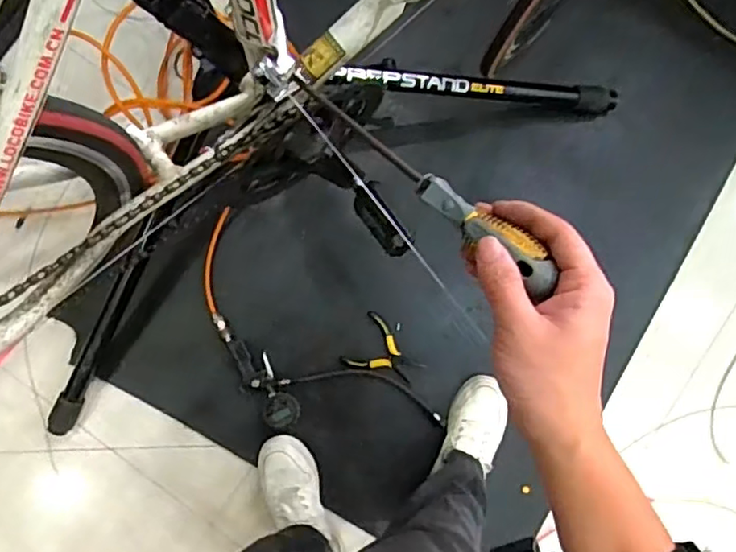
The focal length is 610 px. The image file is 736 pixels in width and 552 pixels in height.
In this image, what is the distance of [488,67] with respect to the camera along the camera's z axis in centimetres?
87.8

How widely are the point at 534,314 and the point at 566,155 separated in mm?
962

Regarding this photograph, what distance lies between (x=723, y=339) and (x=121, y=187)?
1.13m

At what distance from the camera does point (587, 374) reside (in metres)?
0.34

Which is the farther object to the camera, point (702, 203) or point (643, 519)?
point (702, 203)

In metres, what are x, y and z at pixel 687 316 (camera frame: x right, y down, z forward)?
(0.633, 0.081, 1.205)

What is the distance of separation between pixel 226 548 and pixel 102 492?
0.27m

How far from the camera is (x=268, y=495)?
111.7 cm

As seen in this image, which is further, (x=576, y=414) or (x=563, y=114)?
(x=563, y=114)

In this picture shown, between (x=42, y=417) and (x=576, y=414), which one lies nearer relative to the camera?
(x=576, y=414)

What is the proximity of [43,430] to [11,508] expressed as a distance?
15.9cm

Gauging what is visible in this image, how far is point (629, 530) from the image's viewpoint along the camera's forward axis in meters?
0.31

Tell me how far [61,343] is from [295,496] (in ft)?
1.88

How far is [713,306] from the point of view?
1.20 meters

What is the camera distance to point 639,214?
1.18 m

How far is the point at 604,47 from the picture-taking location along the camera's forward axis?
1245 mm

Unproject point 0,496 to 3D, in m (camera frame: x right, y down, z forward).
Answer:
(-0.724, 0.434, 1.196)

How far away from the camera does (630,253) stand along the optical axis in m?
1.18

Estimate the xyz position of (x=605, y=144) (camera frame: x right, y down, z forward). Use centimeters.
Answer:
(47.3, -26.1, 120.6)

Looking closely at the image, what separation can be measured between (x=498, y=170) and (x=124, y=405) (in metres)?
0.89

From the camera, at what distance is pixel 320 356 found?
119.1cm
